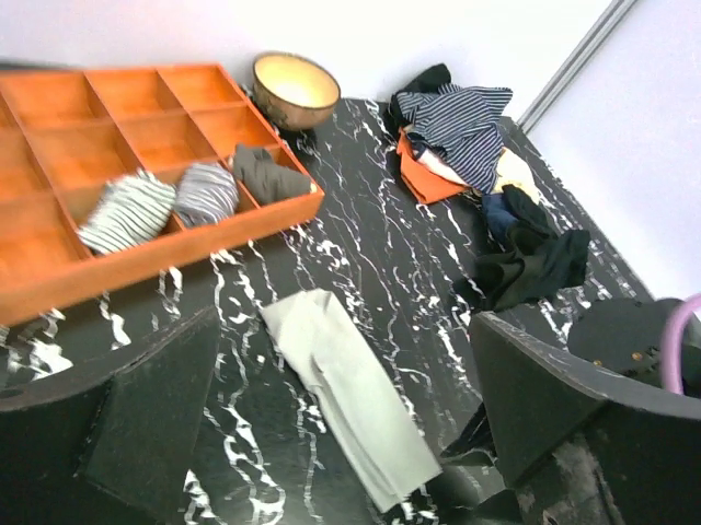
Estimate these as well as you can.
Estimate the camera's range to pixel (554, 288).
a: 24.2 in
b: 14.9 in
c: 9.2 in
d: 39.3 in
a: 24.2 in

Give me the direct distance from pixel (475, 118) to pixel (309, 56).
a: 11.2 in
b: 7.4 in
c: 3.2 in
d: 4.9 in
a: 11.2 in

What's the distance to pixel (621, 459) from the camera position?
a: 1.5 in
b: 2.7 in
b: 2.7 in

Say the depth of pixel (309, 56).
a: 25.9 in
b: 12.4 in
a: 25.9 in

Tell me the depth offset from pixel (117, 144) to pixel (562, 313).
a: 11.8 in
b: 5.7 in
b: 5.7 in

Is pixel (85, 195) less than 40 in out from the lens?
a: No
b: Yes
b: Yes

Please determine how far apart pixel (562, 313) and pixel (554, 288) are.
a: 0.7 in
b: 1.5 in
c: 0.3 in
b: 1.5 in

